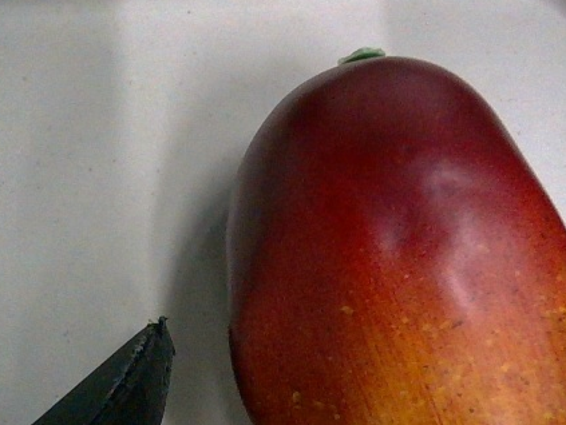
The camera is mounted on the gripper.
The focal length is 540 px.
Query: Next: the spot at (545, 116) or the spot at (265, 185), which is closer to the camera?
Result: spot at (265, 185)
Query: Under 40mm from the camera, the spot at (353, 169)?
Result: No
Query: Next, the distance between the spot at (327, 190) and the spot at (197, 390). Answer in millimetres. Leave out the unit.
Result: 63
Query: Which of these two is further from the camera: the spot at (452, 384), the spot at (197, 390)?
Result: spot at (197, 390)
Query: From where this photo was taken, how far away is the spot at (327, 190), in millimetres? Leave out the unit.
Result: 79
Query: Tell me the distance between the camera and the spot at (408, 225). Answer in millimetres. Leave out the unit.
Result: 71
